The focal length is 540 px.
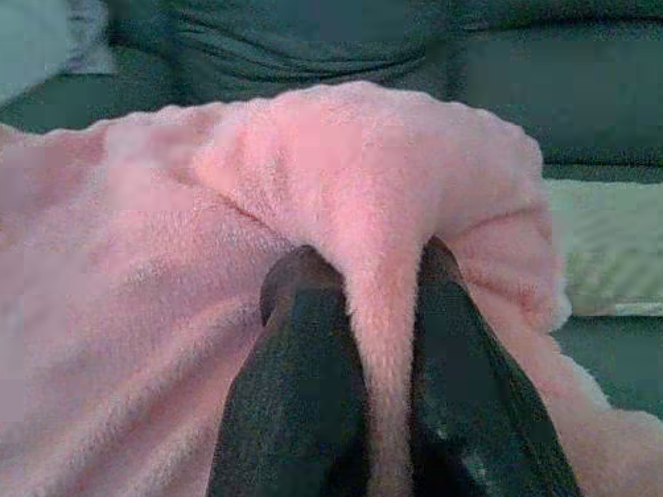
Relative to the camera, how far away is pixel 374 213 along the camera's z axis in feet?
0.246

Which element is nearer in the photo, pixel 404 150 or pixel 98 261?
pixel 404 150

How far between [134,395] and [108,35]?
106.6cm

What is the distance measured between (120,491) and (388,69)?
2.999 ft

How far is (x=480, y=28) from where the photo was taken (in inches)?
36.62

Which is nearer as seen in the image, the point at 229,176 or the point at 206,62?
the point at 229,176

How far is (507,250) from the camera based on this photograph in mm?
121

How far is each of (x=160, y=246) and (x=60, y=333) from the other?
26 mm

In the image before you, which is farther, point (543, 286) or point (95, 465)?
point (543, 286)

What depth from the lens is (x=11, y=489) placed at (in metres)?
0.085

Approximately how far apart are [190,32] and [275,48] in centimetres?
16.7

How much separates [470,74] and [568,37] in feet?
0.579

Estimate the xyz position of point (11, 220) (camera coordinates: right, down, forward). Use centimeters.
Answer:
(-9.0, -0.8, 14.6)

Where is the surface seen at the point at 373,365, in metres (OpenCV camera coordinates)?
(0.005, 0.014, 0.065)

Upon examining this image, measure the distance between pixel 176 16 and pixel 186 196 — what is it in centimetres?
96.3

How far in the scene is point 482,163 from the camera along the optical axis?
11.0 cm

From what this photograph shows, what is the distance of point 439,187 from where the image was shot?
0.090 metres

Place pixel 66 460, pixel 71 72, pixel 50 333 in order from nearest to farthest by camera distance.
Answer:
pixel 66 460 → pixel 50 333 → pixel 71 72

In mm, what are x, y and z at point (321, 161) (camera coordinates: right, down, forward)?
(-2, -15, 92)

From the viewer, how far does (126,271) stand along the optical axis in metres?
0.106

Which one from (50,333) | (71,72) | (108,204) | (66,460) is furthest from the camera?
(71,72)

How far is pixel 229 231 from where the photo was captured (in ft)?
0.346

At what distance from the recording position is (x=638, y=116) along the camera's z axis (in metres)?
0.898
